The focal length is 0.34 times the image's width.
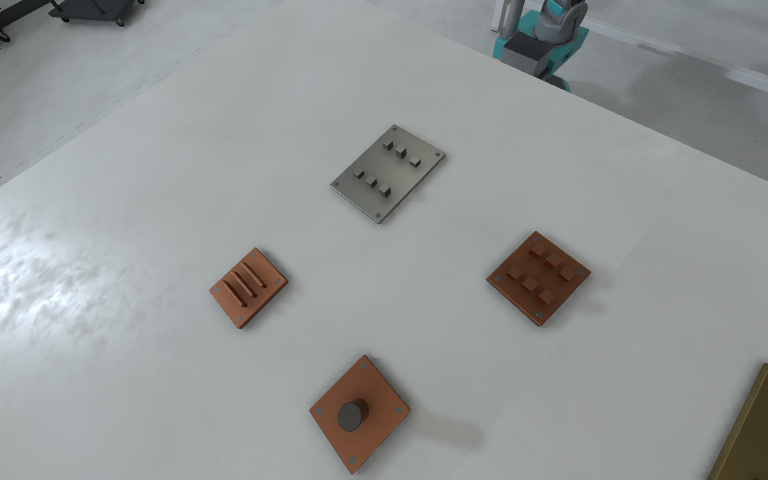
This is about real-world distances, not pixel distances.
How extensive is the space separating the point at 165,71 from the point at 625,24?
130.06 inches

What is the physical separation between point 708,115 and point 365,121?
6.196 ft

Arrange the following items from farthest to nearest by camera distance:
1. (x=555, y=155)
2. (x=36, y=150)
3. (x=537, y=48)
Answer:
(x=36, y=150) > (x=537, y=48) > (x=555, y=155)

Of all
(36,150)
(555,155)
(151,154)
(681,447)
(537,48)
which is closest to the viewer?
(681,447)

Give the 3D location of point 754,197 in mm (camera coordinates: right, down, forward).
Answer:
(594, -68, 446)

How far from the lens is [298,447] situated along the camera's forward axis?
39.4cm

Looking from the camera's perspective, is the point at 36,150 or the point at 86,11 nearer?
the point at 36,150

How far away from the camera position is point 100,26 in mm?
2699

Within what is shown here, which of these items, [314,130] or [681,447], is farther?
[314,130]

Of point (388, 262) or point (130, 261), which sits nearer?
point (388, 262)

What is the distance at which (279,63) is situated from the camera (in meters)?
0.760

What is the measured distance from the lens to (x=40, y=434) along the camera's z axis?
451 millimetres

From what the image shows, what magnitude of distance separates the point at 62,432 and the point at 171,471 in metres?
0.214

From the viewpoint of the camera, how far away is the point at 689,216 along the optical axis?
44.8 cm

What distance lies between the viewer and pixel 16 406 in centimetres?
47.5

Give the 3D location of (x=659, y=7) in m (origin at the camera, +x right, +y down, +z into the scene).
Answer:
(1.744, -1.472, 1.762)

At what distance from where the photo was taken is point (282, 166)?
2.000 feet

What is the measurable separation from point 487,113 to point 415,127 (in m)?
0.154

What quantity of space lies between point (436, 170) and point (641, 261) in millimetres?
361

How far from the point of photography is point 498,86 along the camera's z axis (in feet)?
2.025

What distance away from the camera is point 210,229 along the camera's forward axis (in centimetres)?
56.8

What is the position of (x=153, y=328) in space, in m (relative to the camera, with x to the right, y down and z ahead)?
(-0.412, 0.158, 0.498)

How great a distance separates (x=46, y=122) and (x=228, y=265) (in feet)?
9.920
